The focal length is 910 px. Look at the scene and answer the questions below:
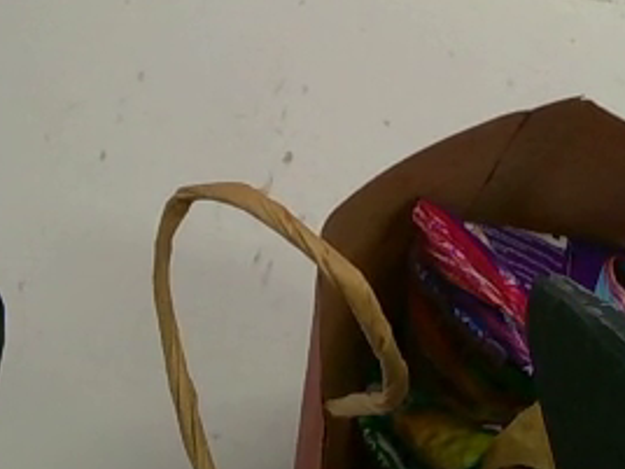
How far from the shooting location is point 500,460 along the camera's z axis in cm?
21.3

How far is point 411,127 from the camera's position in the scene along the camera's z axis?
1.858 ft

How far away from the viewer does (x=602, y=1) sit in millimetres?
664

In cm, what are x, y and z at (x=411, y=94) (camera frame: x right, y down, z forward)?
(6.4, -9.1, 58.0)

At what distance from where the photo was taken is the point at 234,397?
456 millimetres

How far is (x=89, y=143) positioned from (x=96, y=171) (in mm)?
19

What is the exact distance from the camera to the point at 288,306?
19.18 inches

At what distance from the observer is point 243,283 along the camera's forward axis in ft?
1.606

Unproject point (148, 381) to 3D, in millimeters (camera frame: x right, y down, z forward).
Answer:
(-80, 70, 452)

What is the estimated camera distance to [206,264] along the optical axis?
49.0cm

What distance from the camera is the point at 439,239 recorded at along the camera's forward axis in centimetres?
24.9

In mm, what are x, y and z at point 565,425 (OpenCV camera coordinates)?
(36, 27, 133)

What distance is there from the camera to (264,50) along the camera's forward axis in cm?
57.6

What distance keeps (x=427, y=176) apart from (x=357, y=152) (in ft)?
1.008
